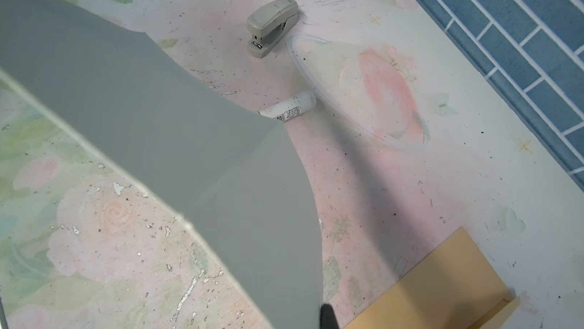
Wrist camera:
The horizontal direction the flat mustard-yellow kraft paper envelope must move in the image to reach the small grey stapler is left.
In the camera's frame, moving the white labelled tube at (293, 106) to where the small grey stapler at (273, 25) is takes 32 millimetres to the left, 120 millimetres up and 28 millimetres forward.
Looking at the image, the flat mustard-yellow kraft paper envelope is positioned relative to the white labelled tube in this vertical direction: down.
